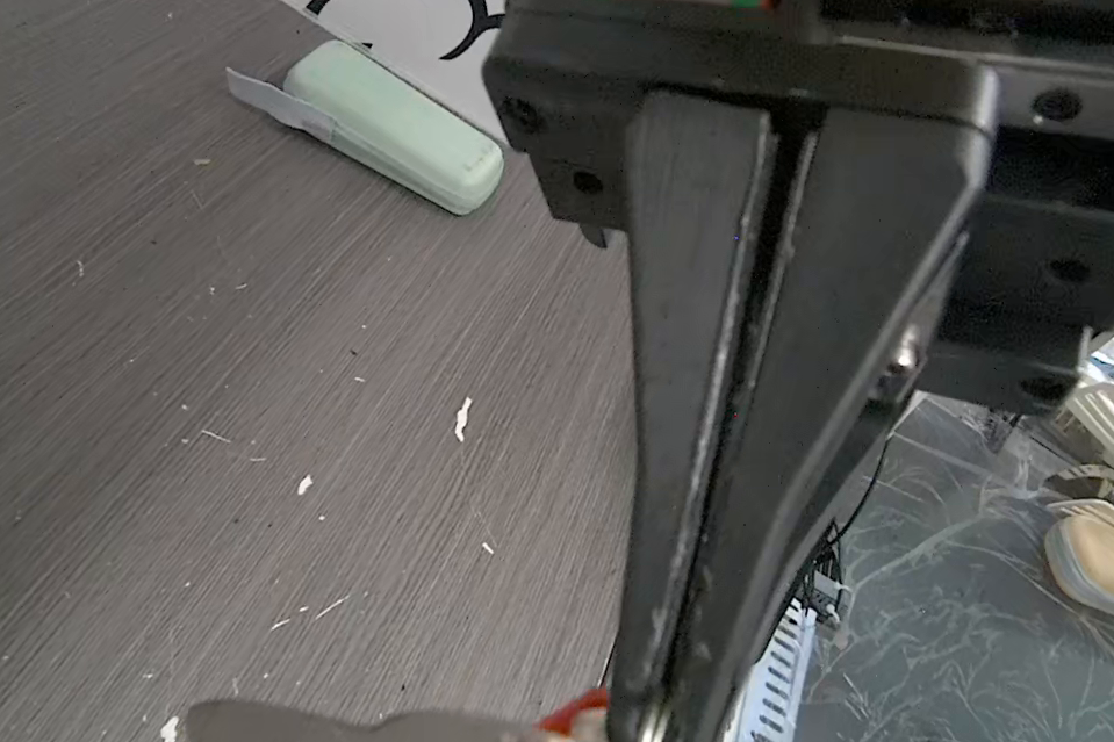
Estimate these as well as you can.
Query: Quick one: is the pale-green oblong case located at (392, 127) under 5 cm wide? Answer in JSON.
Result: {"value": false}
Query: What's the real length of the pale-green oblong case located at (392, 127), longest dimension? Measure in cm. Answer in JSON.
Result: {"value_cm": 17.3}
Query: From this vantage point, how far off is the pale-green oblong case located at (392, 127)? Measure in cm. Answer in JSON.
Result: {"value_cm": 61.0}
